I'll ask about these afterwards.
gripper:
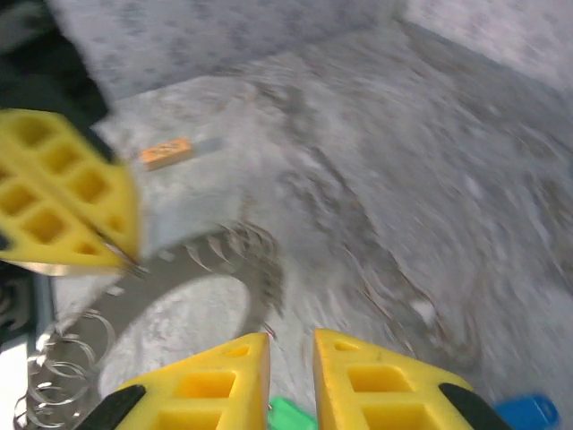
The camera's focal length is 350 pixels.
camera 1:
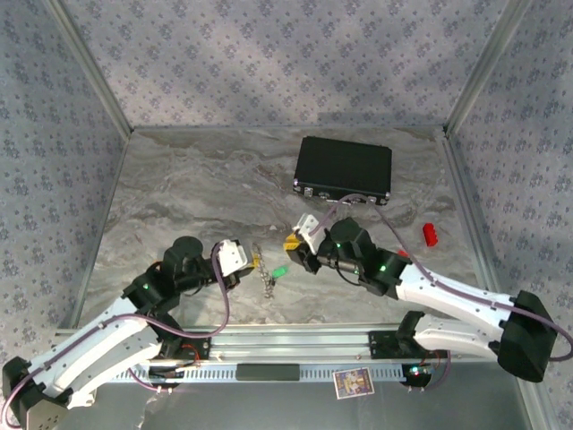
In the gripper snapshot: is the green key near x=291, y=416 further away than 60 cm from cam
Nope.
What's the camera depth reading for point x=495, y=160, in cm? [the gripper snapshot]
43.1
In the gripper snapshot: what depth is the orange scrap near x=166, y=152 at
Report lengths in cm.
44.8
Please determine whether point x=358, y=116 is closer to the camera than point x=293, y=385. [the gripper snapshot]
Nope.
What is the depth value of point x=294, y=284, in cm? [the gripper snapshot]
32.8
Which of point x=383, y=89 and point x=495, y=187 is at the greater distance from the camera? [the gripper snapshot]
point x=383, y=89
